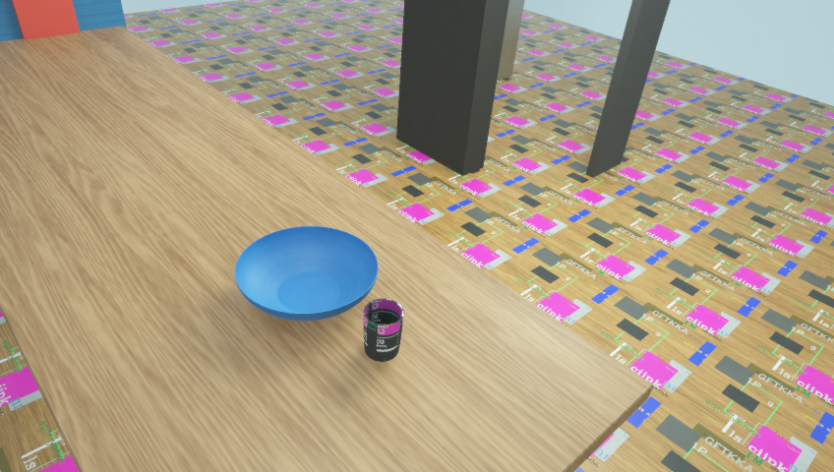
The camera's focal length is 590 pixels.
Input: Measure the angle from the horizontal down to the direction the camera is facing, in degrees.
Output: approx. 35°
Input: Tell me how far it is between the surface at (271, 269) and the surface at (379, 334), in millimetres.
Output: approx. 239 millimeters
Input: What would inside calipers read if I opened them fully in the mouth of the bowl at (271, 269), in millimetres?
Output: approx. 200 millimeters
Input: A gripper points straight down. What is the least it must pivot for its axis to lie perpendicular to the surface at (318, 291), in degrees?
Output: approx. 0°
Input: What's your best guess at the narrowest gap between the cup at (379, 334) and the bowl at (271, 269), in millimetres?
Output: approx. 28 millimeters
